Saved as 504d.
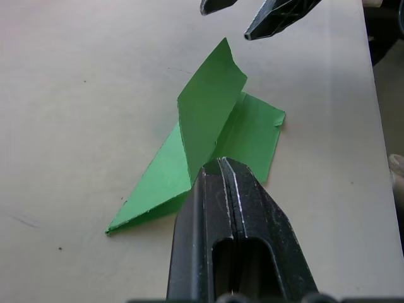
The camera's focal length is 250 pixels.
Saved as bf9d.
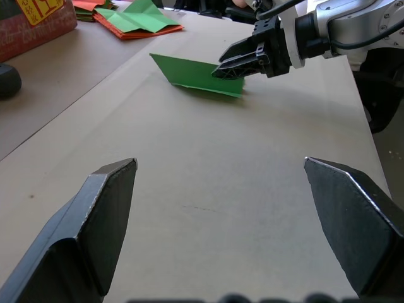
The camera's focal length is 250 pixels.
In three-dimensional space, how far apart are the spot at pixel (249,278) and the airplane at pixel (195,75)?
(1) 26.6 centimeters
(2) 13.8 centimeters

(1)

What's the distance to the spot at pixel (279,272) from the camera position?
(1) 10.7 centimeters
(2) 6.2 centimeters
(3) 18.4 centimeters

(3)

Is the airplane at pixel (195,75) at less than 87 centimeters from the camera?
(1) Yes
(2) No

(1)

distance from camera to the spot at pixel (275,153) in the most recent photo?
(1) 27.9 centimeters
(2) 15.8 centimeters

(1)

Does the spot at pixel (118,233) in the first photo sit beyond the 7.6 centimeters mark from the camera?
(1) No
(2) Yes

(2)

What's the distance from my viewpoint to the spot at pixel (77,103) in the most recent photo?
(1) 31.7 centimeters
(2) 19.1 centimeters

(1)

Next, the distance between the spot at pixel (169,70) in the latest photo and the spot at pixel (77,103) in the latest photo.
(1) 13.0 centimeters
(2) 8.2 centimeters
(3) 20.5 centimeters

(1)

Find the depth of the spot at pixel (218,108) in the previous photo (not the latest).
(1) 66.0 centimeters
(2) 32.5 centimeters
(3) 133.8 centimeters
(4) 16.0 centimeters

(4)

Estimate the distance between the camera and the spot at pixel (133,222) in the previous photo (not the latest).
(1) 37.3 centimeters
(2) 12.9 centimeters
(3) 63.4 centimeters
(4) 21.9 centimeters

(2)

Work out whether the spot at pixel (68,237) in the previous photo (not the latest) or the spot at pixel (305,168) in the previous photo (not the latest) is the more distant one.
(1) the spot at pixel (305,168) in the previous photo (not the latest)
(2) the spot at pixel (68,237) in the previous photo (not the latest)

(1)

